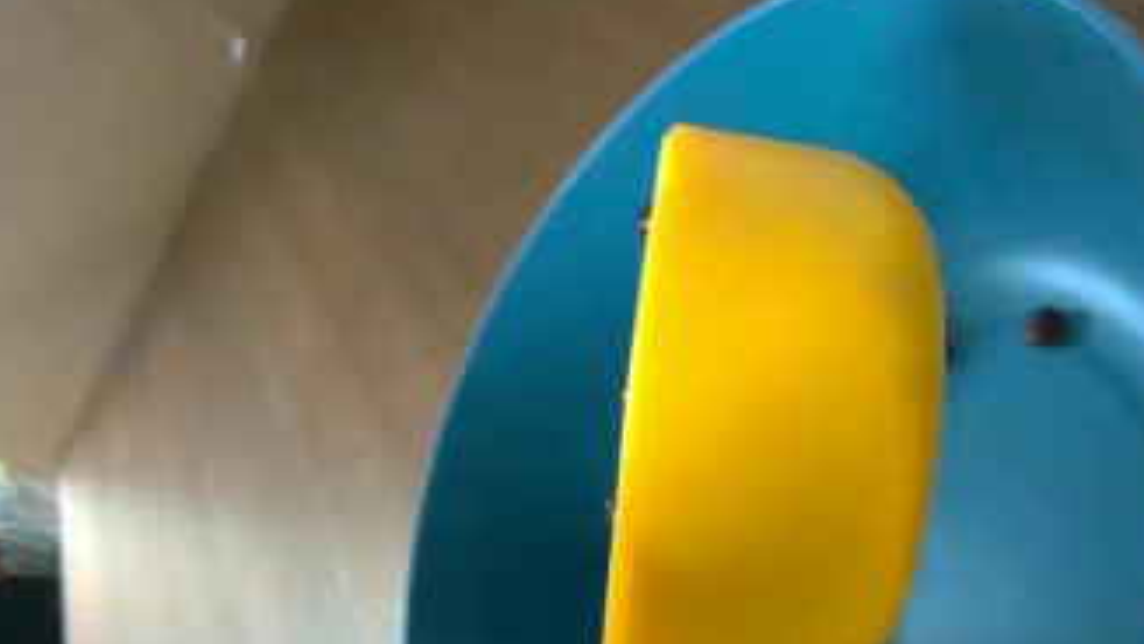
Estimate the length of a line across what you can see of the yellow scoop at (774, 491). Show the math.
Physical size ≈ 2.9 cm
Endpoints: (621, 474), (923, 508)
Size in pixels = √((923 − 621)² + (508 − 474)²) = 304 px
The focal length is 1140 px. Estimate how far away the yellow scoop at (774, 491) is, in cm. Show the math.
Depth = focal length × physical size ÷ size in pixels = 1140 × 2.9 ÷ 304 = 10.9 cm
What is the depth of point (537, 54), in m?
0.505
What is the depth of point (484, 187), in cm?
50.3
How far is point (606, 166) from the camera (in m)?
0.233
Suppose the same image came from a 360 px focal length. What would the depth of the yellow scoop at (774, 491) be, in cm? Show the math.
Depth = focal length × physical size ÷ size in pixels = 360 × 2.9 ÷ 304 = 3.4 cm
